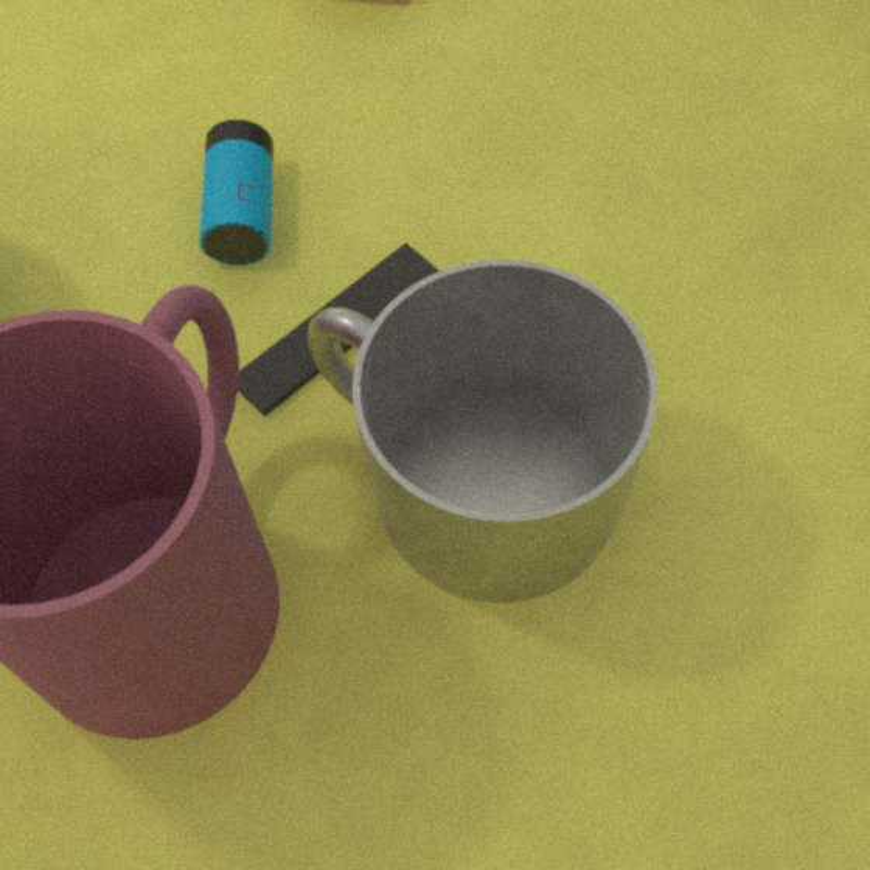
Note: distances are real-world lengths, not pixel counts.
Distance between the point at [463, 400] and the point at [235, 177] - 11.9 centimetres
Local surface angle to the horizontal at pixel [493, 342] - 87°
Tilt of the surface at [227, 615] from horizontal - 90°
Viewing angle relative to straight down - 28°
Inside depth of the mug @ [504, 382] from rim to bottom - 6.8 centimetres
